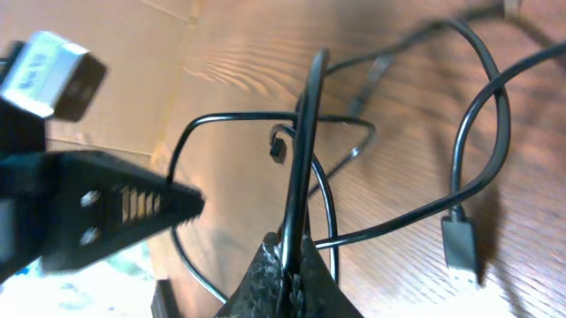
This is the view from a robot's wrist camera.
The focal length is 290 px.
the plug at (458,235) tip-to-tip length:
3.9 centimeters
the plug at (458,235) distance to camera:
15.3 centimeters
